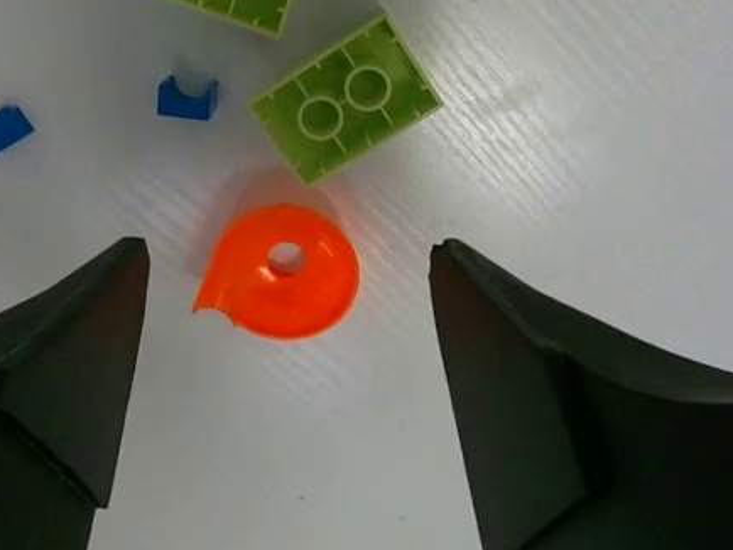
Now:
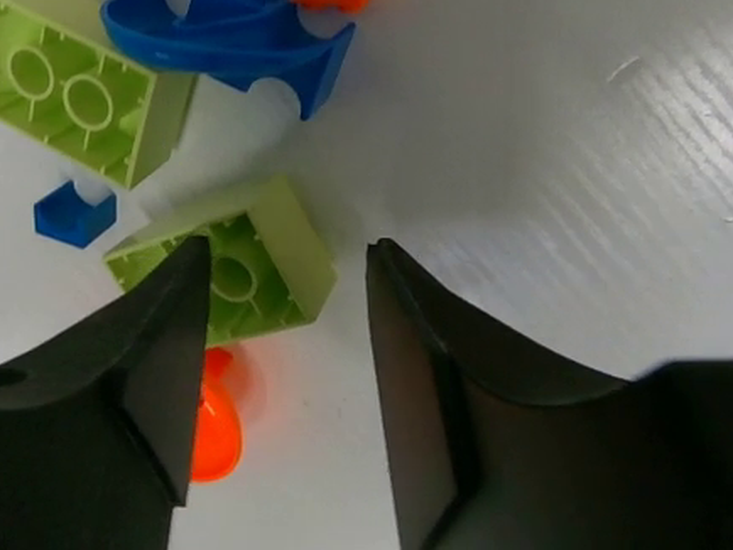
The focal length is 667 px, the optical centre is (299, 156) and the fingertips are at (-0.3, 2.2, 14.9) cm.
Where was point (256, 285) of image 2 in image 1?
[390, 89]
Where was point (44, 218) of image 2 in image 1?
[168, 97]
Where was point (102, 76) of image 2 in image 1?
out of view
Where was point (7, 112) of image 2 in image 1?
out of view
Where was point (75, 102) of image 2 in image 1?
out of view
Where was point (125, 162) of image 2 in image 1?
[279, 11]
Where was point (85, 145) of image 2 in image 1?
[231, 8]
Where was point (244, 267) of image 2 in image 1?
[379, 74]
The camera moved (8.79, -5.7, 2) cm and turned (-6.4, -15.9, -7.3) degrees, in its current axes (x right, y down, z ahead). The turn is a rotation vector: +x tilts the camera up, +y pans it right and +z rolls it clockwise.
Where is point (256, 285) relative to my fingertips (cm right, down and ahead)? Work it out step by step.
In image 1: (390, 89)
Lens distortion: small
Corrected for the turn = (390, 89) rotated by (6.4, 15.9, 7.3) degrees = (609, 29)
Disparity in x = 609 - 256 = 353 px
Pixels from centre = 609 - 299 = 310 px
Depth = (focal length * move right - pixels from centre * move ahead) / disparity = (667 * 8.79 - 310 * 2) / 353 = (5862.93 - 620) / 353 = 5242.93 / 353 = 14.9 cm
Right of the camera = (x - centre x) * depth / focal length = (256 - 299) * 14.9 / 667 = -1.0 cm
Down from the camera = (y - centre y) * depth / focal length = (285 - 156) * 14.9 / 667 = 2.9 cm
Offset = (right, down, depth) - fingertips = (-1.0, 2.9, 14.9) - (-0.3, 2.2, 14.9) = (-0.7, 0.7, 0.0) cm
Between the fingers? yes
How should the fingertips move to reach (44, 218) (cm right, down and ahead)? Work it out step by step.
In image 1: (168, 97)
Lens distortion: small
Corrected for the turn = (168, 97) rotated by (6.4, 15.9, 7.3) degrees = (367, 17)
Disparity in x = 367 - 44 = 323 px
Pixels from centre = 367 - 299 = 68 px
Depth = (focal length * move right - pixels from centre * move ahead) / disparity = (667 * 8.79 - 68 * 2) / 323 = (5862.93 - 136) / 323 = 5726.93 / 323 = 17.7 cm
Right of the camera = (x - centre x) * depth / focal length = (44 - 299) * 17.7 / 667 = -6.8 cm
Down from the camera = (y - centre y) * depth / focal length = (218 - 156) * 17.7 / 667 = 1.6 cm
Offset = (right, down, depth) - fingertips = (-6.8, 1.6, 17.7) - (-0.3, 2.2, 14.9) = (-6.5, -0.6, 2.8) cm
Between the fingers? no
